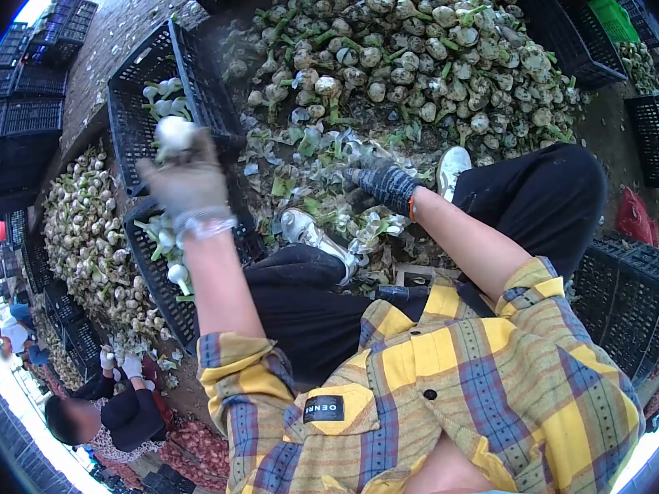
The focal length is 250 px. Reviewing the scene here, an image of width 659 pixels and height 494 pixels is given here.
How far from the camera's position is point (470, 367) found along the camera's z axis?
0.190 m

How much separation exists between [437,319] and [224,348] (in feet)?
0.900

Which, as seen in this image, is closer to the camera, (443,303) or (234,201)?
(443,303)

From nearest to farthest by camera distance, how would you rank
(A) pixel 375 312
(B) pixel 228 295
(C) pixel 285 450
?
(C) pixel 285 450 → (B) pixel 228 295 → (A) pixel 375 312

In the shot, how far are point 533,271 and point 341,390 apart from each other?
25.2 cm

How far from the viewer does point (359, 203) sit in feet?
1.364

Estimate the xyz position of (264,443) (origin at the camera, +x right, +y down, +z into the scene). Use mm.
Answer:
(-63, 188, 183)

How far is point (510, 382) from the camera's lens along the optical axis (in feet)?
0.498

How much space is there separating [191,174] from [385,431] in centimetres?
32.8

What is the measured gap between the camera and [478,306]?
0.316 m

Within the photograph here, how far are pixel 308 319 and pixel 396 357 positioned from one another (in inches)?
5.91

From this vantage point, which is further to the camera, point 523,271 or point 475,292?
point 475,292

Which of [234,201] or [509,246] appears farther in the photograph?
[234,201]

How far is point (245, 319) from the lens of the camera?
267mm

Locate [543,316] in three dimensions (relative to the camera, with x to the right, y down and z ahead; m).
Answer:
(0.212, 0.070, 0.178)

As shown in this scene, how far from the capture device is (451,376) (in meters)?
0.191

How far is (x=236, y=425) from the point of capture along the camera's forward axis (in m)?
0.201

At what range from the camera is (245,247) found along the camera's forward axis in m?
0.647

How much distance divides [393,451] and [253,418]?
5.46 inches

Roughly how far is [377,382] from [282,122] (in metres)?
0.653

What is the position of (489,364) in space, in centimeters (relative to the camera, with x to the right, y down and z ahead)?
(14.9, 11.1, 18.4)

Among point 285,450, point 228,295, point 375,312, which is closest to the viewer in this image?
point 285,450

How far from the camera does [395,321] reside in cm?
34.3
